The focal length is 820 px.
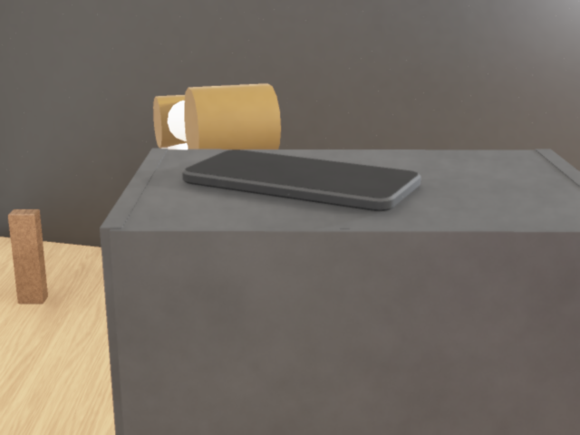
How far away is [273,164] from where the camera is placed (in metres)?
0.55

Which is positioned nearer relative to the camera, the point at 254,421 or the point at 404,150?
the point at 254,421

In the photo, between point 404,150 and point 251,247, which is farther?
point 404,150

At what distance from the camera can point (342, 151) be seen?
24.34 inches

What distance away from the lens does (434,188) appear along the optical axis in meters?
0.53

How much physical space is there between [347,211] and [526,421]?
16.4 centimetres

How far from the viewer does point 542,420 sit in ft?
1.59

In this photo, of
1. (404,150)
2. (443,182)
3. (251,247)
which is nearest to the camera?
(251,247)

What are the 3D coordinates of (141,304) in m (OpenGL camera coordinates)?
(-0.084, -0.049, -0.460)

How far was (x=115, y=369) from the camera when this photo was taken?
0.48m

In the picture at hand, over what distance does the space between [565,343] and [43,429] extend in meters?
2.37

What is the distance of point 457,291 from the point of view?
45.8cm

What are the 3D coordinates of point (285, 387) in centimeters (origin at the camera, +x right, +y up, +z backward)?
(-0.3, -9.9, -47.8)

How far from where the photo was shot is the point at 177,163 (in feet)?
1.92

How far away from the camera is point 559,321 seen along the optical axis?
465 mm

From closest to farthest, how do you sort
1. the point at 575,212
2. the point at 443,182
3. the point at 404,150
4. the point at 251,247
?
the point at 251,247
the point at 575,212
the point at 443,182
the point at 404,150

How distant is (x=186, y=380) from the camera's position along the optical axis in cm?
47.6

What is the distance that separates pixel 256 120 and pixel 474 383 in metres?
0.57

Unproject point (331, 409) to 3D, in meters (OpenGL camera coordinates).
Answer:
(0.024, -0.113, -0.482)

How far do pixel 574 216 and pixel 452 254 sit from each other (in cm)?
8.1

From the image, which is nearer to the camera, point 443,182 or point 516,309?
point 516,309

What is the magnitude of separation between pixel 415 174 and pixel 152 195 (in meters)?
0.17

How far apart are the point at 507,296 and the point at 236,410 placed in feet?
0.56
